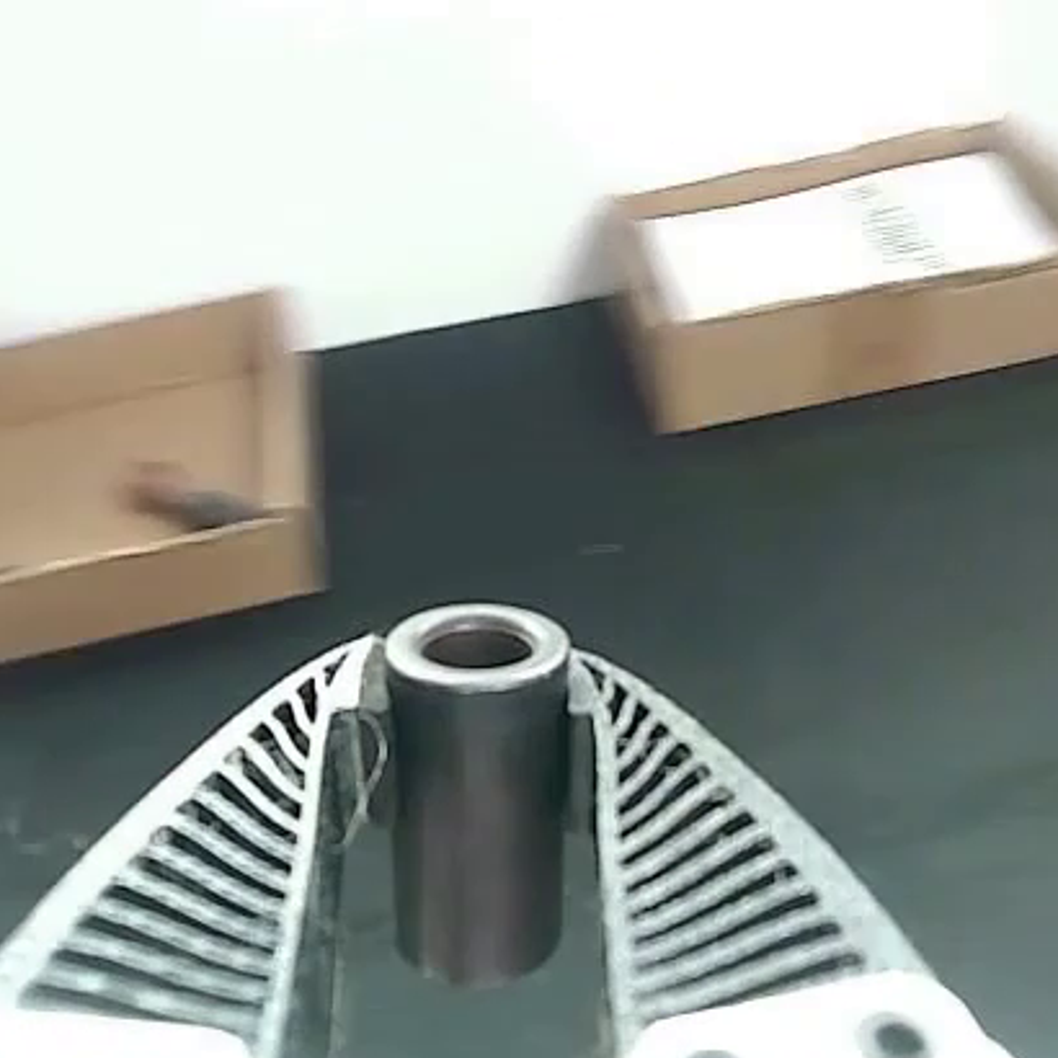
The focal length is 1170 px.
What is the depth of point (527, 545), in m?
0.457
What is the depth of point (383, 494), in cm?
49.8
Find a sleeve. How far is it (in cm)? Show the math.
Location: (476, 808)
Edge pixels: (479, 605), (479, 984)
Size in pixels = 984 - 605 = 379 px
Physical size: about 4.3 cm
Depth = focal length * physical size / size in pixels = 1170 * 4.3 / 379 = 13.3 cm
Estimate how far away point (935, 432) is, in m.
0.470
